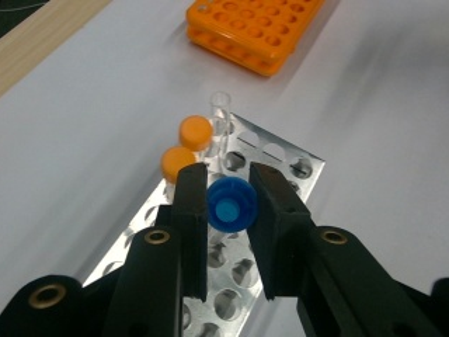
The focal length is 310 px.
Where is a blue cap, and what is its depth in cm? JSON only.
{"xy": [230, 193], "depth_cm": 9.0}
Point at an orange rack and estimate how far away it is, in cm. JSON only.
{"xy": [250, 30], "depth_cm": 34.4}
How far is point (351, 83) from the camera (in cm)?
37.6
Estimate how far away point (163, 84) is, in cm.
36.3
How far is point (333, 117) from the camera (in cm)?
35.3
